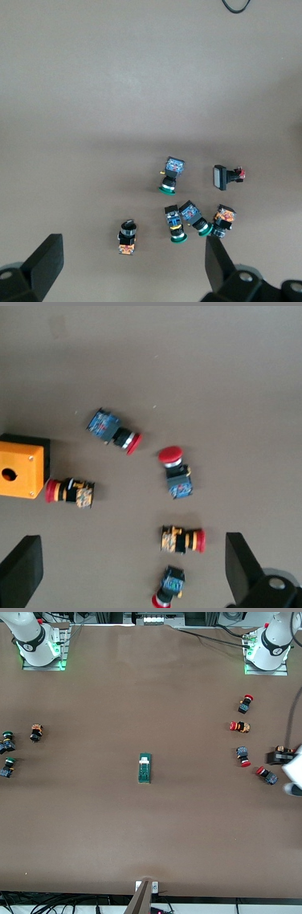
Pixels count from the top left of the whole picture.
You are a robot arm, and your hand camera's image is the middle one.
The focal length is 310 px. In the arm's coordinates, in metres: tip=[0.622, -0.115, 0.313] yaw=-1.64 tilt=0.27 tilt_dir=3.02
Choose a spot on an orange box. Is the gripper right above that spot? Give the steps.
Orange box: at (13, 467)
Going straight down, the gripper lands at: (150, 389)
Error right in the picture ≈ -0.198 m
Error up in the picture ≈ -0.096 m
Picture right, in the arm's axes = (cos(yaw), sin(yaw)) = (cos(-1.64), sin(-1.64)) = (-0.069, -0.998)
Picture up, in the arm's axes = (-sin(yaw), cos(yaw)) = (0.998, -0.069)
Move = error right × picture right + error up × picture up = -0.198 × (-0.069, -0.998) + (-0.096) × (0.998, -0.069) = (-0.082, 0.204) m
Goal = tip + move = (0.622, -0.115) + (-0.082, 0.204) = (0.540, 0.089) m
Distance to move = √((-0.082)² + 0.204²) = 0.220 m
Lined up (within 0.02 m)? 0.220 ≥ 0.02, so no
